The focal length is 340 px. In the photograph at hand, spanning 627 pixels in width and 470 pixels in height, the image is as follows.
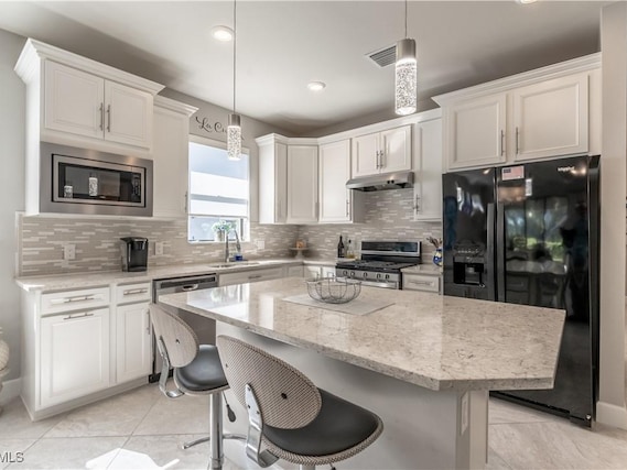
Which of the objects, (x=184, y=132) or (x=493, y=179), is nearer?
(x=493, y=179)

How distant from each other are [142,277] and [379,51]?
267cm

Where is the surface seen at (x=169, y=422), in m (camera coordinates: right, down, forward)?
(-0.98, 1.27, 2.25)

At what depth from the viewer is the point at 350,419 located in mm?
1116

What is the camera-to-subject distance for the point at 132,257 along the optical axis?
2.92 metres

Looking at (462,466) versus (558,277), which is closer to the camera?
(462,466)

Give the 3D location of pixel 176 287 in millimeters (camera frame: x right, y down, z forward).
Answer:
(-1177, 454, 2847)

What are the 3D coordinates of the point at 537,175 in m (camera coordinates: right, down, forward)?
(1.59, -0.43, 2.48)

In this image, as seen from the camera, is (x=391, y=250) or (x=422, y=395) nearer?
(x=422, y=395)

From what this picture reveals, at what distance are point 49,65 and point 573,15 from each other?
3664 mm

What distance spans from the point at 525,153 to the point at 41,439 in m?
3.88

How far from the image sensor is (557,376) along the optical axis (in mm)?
2398

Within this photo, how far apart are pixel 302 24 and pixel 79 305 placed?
8.42 feet

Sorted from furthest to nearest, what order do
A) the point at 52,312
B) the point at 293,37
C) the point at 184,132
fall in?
the point at 184,132
the point at 293,37
the point at 52,312

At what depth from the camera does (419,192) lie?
355 cm

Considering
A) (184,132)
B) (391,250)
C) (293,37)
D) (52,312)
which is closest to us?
(52,312)

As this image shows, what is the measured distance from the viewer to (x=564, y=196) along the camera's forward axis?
2364 millimetres

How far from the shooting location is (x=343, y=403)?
3.97ft

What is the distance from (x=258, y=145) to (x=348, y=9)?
7.74 feet

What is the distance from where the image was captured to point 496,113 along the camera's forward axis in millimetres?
2820

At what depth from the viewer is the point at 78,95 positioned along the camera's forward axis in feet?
7.92

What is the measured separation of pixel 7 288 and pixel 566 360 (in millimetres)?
4061

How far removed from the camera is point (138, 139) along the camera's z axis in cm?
277
